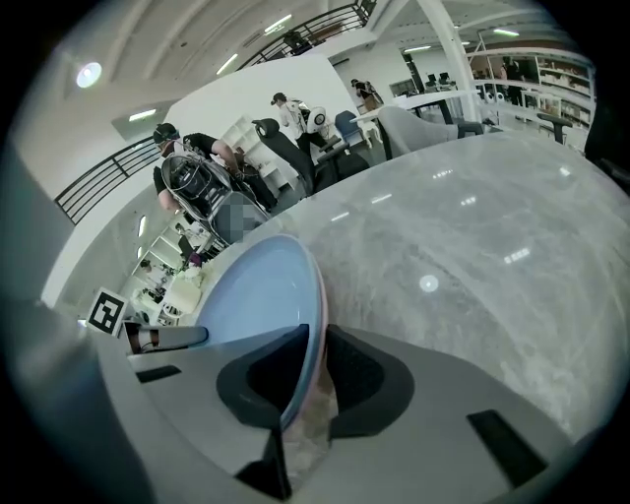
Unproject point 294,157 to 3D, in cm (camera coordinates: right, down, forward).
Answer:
(-18.2, -75.6, 104.3)

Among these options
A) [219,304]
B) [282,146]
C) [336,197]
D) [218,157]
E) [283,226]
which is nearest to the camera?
[219,304]

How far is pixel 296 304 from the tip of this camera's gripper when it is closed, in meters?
0.035

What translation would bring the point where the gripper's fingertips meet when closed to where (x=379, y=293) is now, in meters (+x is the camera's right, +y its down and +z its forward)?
(0.060, -0.018, 0.015)

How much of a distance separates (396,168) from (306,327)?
27.1 centimetres

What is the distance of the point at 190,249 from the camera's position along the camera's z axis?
2.058 metres

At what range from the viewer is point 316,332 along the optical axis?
9.8 centimetres

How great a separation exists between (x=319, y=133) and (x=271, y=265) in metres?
2.928

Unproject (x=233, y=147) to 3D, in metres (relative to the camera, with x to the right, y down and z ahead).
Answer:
(-1.859, -2.363, 2.606)

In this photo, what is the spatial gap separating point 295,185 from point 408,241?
3.375m

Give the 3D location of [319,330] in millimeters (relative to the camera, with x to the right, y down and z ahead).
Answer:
(1, 54, 99)

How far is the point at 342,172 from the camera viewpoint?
3.524 feet

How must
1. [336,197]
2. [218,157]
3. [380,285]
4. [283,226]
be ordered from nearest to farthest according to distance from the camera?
[380,285]
[336,197]
[283,226]
[218,157]

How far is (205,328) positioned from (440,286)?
0.286m

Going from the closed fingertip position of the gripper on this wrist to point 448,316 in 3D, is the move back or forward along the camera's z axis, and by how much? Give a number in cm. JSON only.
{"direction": "back", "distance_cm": 2.6}

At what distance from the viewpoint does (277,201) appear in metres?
3.170

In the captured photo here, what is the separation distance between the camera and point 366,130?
84.86 inches

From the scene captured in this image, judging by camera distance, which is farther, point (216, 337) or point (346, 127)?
point (346, 127)

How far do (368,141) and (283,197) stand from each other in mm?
2106

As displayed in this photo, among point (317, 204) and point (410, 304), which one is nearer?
point (410, 304)

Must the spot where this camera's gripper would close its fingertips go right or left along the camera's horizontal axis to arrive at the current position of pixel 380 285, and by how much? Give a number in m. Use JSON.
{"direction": "right", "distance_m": 0.063}

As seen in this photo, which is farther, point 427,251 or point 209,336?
point 209,336

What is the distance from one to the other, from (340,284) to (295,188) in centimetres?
325.9

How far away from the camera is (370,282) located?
0.435ft

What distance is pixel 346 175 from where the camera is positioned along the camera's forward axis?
1074mm

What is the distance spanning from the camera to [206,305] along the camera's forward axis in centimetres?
18.8

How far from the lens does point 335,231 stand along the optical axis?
205mm
